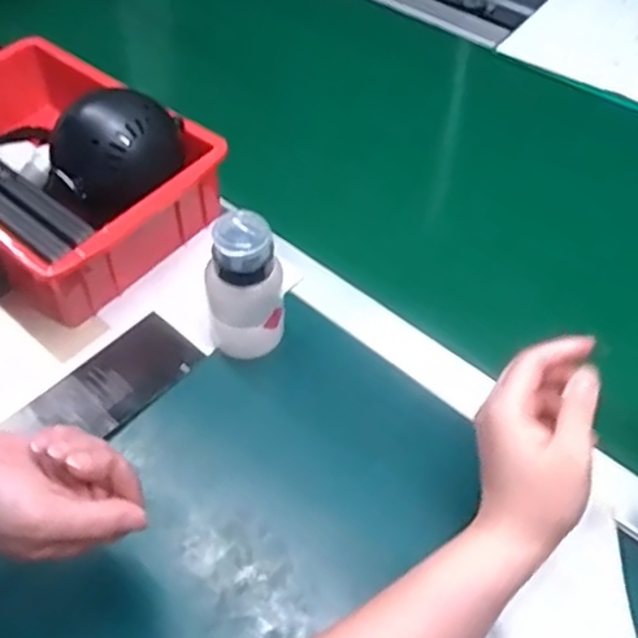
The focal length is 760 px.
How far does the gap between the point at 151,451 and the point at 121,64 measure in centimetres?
107.5

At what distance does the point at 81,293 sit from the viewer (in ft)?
2.10

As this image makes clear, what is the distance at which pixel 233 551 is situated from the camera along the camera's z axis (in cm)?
51.3

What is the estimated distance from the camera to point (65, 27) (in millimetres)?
1217

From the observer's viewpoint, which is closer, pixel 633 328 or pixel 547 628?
pixel 547 628

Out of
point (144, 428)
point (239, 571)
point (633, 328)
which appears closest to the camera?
point (239, 571)

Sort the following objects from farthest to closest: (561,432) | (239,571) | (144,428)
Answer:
(144,428), (239,571), (561,432)

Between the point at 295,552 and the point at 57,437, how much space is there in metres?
0.18

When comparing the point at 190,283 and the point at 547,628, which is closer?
the point at 547,628

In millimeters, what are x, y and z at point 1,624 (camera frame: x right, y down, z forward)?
(-203, 195, 477)

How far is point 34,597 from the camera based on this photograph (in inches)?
19.13

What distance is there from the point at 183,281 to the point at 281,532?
236 mm

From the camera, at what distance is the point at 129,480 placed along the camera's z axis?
16.52 inches

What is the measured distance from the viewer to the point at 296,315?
2.122ft

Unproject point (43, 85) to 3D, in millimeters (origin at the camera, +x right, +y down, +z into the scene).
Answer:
(-291, -247, 764)

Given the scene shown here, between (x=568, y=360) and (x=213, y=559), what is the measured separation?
10.22 inches

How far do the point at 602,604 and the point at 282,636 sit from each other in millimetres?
198

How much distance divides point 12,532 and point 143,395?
203 mm

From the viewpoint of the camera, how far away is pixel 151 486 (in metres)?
0.54

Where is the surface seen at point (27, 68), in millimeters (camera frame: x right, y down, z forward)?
(-298, -257, 739)

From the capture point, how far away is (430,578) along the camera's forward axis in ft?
1.44

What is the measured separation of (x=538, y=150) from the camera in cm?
130.7

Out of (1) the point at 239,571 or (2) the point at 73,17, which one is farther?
(2) the point at 73,17
